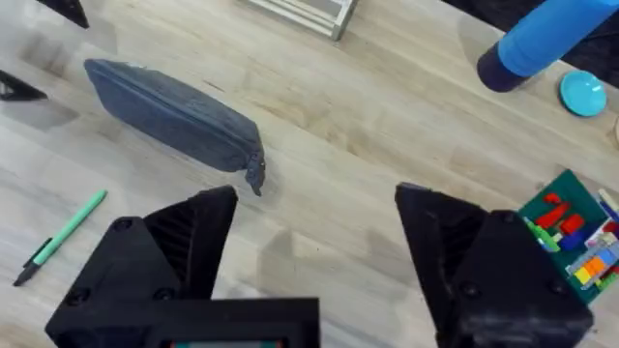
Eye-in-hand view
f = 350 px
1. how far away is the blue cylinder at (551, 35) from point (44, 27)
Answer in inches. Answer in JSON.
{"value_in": 26.9}
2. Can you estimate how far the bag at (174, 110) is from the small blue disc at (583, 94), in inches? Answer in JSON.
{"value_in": 24.7}
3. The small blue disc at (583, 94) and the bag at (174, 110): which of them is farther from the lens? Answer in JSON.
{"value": "small blue disc"}
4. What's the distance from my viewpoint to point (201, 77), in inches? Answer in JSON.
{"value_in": 20.3}
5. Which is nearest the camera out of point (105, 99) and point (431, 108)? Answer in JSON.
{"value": "point (105, 99)"}
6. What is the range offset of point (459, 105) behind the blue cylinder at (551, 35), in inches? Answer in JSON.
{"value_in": 4.5}
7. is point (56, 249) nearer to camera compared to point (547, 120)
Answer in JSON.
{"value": true}
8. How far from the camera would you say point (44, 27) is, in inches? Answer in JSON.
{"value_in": 19.8}
